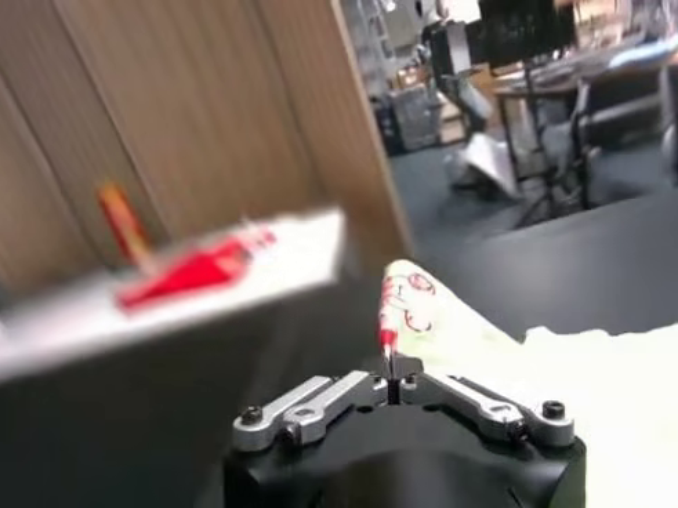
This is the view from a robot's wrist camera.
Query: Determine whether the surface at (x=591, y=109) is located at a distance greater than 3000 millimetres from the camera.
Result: yep
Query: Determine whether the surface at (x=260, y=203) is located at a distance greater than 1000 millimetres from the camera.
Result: yep
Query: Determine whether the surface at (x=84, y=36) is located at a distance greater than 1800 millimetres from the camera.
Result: nope
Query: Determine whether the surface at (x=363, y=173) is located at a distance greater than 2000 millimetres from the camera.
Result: nope
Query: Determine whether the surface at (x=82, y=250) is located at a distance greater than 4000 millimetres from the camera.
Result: nope
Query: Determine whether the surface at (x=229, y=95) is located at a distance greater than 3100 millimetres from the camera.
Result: nope
